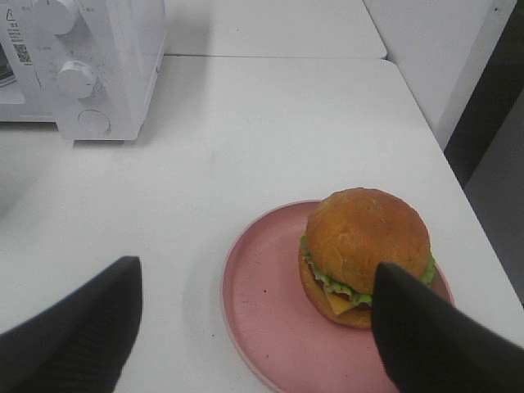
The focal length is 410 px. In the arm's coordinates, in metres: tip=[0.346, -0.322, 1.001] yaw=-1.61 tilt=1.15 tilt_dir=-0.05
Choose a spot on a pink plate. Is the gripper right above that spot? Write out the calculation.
Pink plate: pixel (262, 320)
Going straight down, the gripper lands: below the image
Error right in the image ~ 0.014 m
Error up in the image ~ 0.108 m
Image right, in the arm's axes = (cos(yaw), sin(yaw)) = (cos(-1.61), sin(-1.61)) = (-0.039, -0.999)
Image up, in the arm's axes = (-sin(yaw), cos(yaw)) = (0.999, -0.039)
Move = error right * image right + error up * image up = 0.014 * (-0.039, -0.999) + 0.108 * (0.999, -0.039) = (0.107, -0.018) m
Target = tip + move = (0.346, -0.322) + (0.107, -0.018) = (0.453, -0.340) m
Length of the move = sqrt(0.107**2 + (-0.018)**2) = 0.109 m
Lined up (within 0.02 m)? 0.109 >= 0.02, so no
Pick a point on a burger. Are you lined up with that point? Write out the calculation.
Burger: pixel (368, 255)
Going straight down, the gripper lands: below the image
Error right in the image ~ 0.090 m
Error up in the image ~ 0.118 m
Image right, in the arm's axes = (cos(yaw), sin(yaw)) = (cos(-1.61), sin(-1.61)) = (-0.039, -0.999)
Image up, in the arm's axes = (-sin(yaw), cos(yaw)) = (0.999, -0.039)
Move = error right * image right + error up * image up = 0.090 * (-0.039, -0.999) + 0.118 * (0.999, -0.039) = (0.114, -0.095) m
Target = tip + move = (0.346, -0.322) + (0.114, -0.095) = (0.460, -0.417) m
Length of the move = sqrt(0.114**2 + (-0.095)**2) = 0.148 m
Lined up (within 0.02 m)? 0.148 >= 0.02, so no
